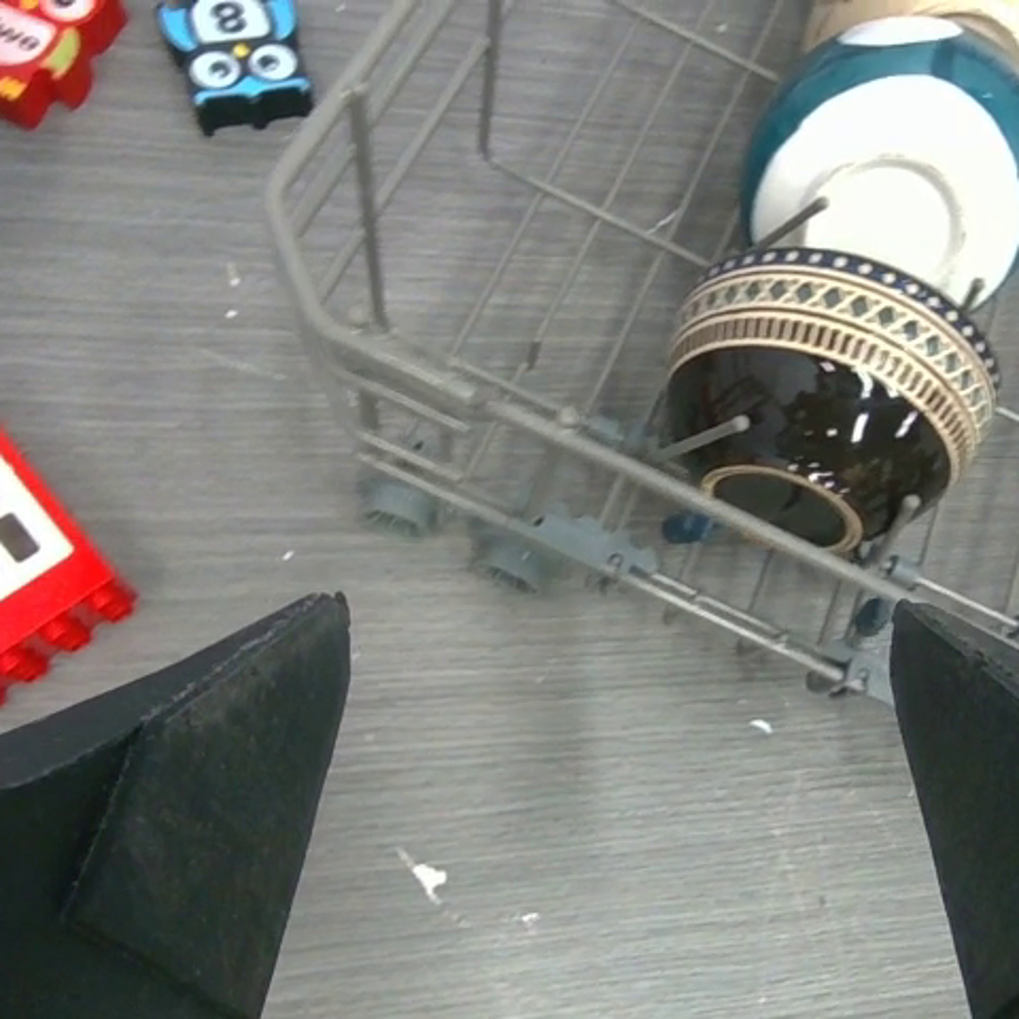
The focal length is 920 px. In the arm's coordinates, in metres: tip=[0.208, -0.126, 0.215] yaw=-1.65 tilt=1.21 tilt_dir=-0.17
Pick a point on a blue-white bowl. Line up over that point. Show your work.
Blue-white bowl: at (899, 132)
Where the gripper would land: (492, 740)
Error right in the image ≈ 0.108 m
Error up in the image ≈ 0.181 m
Image right, in the arm's axes = (cos(yaw), sin(yaw)) = (cos(-1.65), sin(-1.65)) = (-0.079, -0.997)
Image up, in the arm's axes = (-sin(yaw), cos(yaw)) = (0.997, -0.079)
Move = error right × image right + error up × image up = 0.108 × (-0.079, -0.997) + 0.181 × (0.997, -0.079) = (0.172, -0.122) m
New position = tip + move = (0.208, -0.126) + (0.172, -0.122) = (0.380, -0.248) m
Distance to move = √(0.172² + (-0.122)²) = 0.211 m
Lined up to begin with (within 0.02 m)? 0.211 ≥ 0.02, so no
